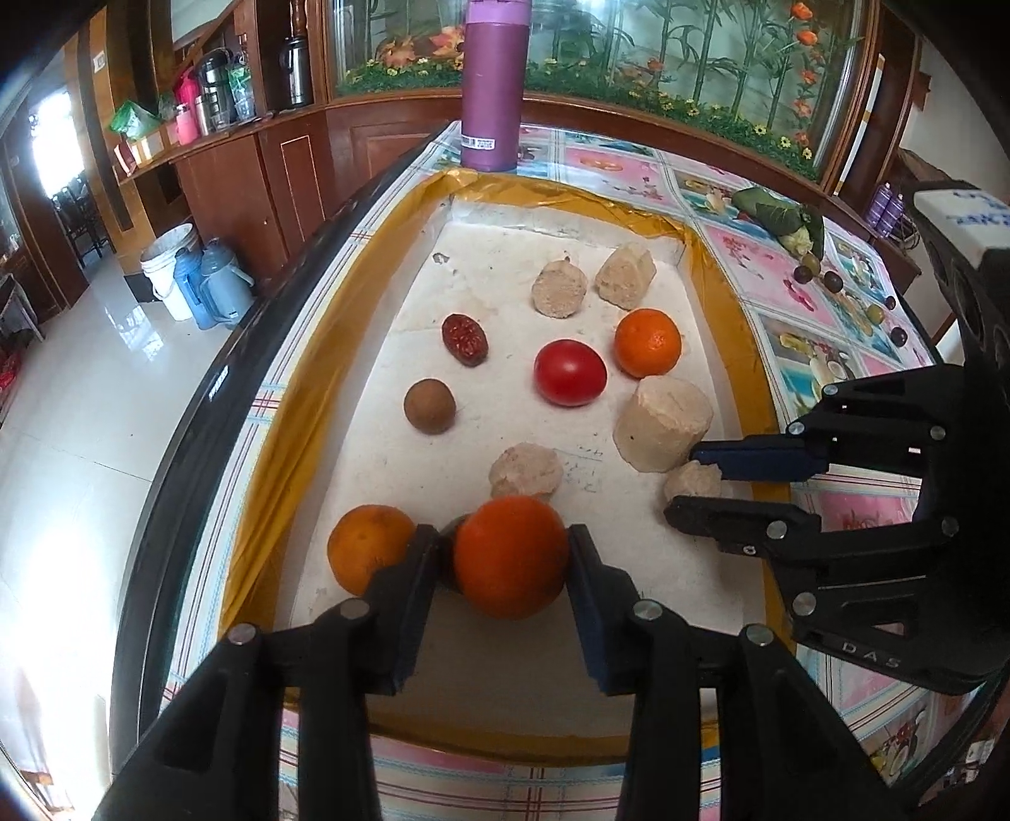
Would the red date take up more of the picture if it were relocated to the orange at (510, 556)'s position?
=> yes
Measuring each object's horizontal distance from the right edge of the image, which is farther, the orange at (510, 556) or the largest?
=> the orange
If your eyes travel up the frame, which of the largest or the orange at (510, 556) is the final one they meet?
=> the largest
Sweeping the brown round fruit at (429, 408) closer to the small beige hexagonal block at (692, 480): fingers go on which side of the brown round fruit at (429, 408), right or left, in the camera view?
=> left
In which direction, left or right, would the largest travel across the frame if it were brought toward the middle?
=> left
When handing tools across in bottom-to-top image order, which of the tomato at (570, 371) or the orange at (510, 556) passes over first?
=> the orange
